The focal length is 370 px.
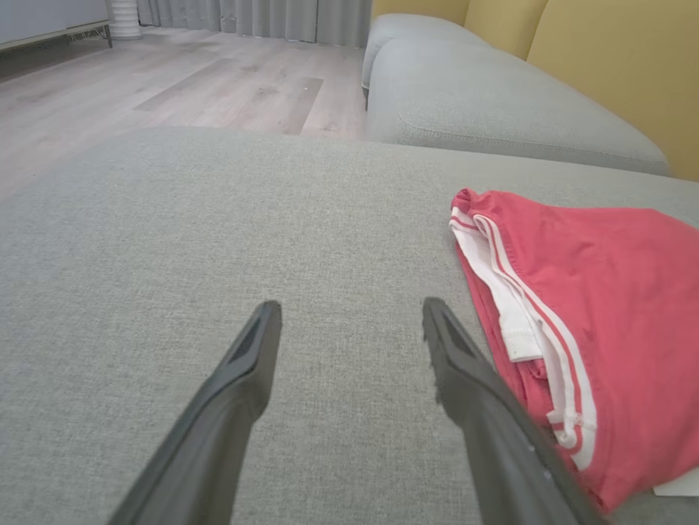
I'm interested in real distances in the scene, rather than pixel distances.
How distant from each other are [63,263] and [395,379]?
22.5cm

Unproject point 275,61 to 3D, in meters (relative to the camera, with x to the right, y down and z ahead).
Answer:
(-0.512, -1.393, 2.561)

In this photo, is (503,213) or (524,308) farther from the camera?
(503,213)

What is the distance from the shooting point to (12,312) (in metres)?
0.203

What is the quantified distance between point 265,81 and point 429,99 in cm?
167.8

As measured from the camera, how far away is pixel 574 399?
16.0cm

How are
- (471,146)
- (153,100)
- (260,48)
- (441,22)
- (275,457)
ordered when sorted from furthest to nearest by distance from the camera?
(260,48), (441,22), (153,100), (471,146), (275,457)

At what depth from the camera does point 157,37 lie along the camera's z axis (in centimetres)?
291.3

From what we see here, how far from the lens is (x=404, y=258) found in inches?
10.13

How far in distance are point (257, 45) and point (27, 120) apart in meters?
2.078

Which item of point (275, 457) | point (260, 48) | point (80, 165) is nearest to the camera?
point (275, 457)

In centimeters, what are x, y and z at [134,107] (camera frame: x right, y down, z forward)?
(-93.2, -67.1, 158.0)

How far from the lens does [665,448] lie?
0.153 m

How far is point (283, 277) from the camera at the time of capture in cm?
23.5

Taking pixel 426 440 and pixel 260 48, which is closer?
pixel 426 440

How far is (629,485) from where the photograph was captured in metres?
0.145

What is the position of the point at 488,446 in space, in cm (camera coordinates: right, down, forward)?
(2.6, 3.4, 6.5)

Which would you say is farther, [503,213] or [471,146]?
[471,146]

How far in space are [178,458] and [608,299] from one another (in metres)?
0.237

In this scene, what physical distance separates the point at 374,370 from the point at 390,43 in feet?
4.987

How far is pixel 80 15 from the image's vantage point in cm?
218.7

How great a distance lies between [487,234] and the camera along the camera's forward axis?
0.252 m

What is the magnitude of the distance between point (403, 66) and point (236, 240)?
91.7cm
